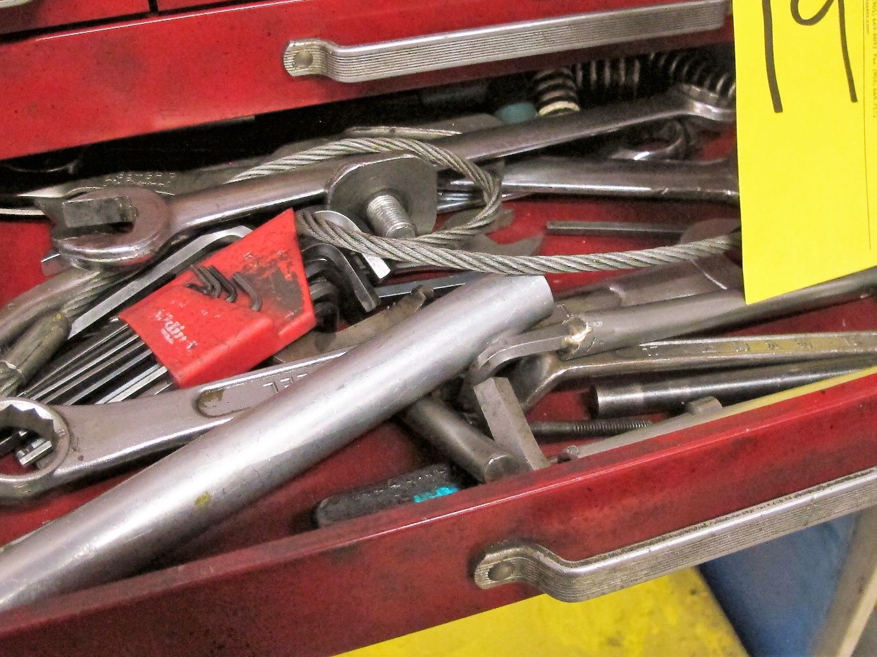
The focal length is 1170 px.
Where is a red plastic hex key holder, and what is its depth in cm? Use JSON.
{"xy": [233, 323], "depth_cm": 56.1}
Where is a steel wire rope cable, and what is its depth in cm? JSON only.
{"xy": [472, 227], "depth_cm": 60.8}
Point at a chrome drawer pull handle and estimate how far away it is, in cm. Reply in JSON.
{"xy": [767, 514], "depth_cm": 53.5}
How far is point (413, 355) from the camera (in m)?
0.543
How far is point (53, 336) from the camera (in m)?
0.571
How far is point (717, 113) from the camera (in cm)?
72.3
